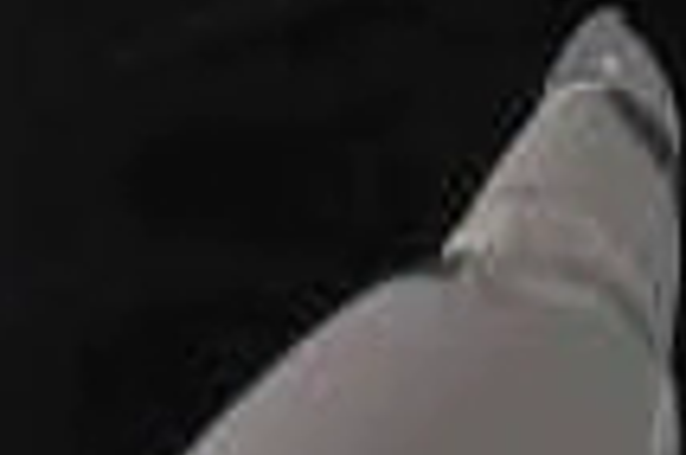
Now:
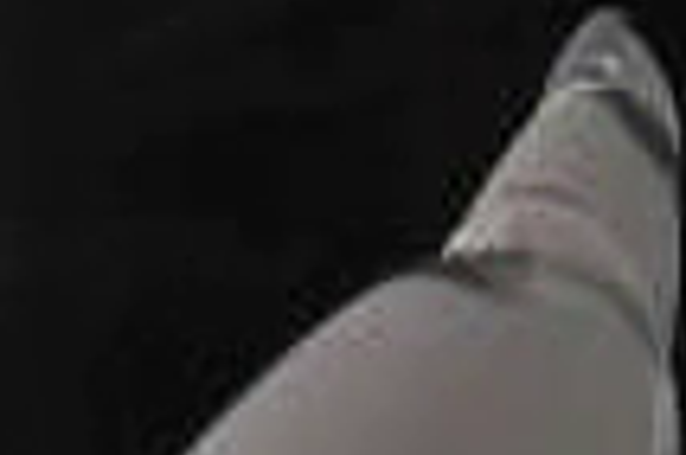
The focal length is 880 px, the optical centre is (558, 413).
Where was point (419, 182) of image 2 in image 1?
[420, 184]
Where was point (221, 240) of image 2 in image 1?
[224, 244]
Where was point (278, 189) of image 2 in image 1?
[282, 193]
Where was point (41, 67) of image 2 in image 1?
[45, 70]
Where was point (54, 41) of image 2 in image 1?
[58, 44]
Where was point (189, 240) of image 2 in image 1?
[192, 244]
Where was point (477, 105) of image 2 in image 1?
[481, 110]
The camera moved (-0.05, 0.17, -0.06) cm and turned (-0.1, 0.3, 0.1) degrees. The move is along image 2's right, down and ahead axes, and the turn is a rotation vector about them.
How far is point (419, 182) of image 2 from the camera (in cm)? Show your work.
Match in image 1: (420, 184)
Lens distortion: too large to triangulate
Estimated depth: about 78.2 cm
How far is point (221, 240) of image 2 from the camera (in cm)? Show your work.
Match in image 1: (224, 244)
Lens distortion: too large to triangulate
Estimated depth: about 81.9 cm
